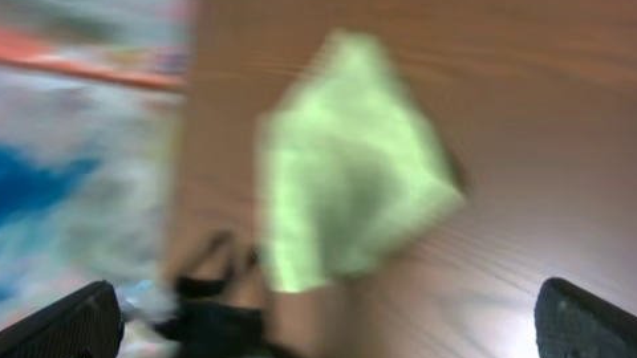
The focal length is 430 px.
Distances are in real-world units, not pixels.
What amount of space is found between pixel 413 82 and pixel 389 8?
0.09 metres

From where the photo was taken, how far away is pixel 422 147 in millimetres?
428

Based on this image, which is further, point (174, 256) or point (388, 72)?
point (174, 256)

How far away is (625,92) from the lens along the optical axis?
0.993ft

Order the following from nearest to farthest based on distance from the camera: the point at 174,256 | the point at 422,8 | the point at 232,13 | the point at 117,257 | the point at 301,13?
the point at 422,8 → the point at 301,13 → the point at 232,13 → the point at 174,256 → the point at 117,257

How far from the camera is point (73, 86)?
3.308ft

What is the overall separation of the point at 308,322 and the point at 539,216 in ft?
1.07

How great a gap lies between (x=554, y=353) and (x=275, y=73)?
557 millimetres

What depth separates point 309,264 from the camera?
55.5 cm

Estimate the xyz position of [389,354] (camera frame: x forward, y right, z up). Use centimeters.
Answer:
(46.8, 7.6, -18.7)

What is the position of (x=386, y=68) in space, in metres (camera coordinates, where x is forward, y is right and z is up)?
(0.460, 0.074, 0.120)

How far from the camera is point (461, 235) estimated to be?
40.3 centimetres

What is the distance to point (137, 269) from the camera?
1.21 m

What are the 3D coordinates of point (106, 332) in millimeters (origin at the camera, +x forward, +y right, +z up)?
(93, -45, -32)

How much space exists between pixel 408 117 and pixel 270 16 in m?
0.29

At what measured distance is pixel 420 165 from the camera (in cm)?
42.9

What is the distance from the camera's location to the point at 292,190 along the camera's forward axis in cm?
57.7

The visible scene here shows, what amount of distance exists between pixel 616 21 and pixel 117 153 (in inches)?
42.97

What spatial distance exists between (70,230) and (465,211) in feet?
3.35

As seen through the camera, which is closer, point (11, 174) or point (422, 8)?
point (422, 8)

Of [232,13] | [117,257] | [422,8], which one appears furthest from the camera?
[117,257]

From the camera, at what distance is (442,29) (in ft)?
1.34
